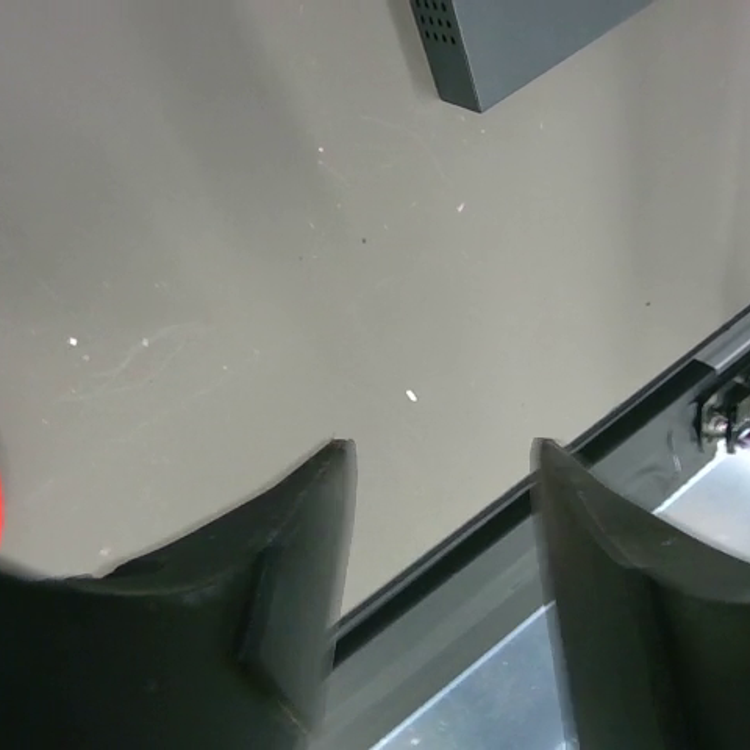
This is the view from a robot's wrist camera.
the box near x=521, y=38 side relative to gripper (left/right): right
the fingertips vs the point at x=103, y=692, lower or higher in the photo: higher
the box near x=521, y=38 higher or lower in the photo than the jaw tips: higher
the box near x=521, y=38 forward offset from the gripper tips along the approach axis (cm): 13.2
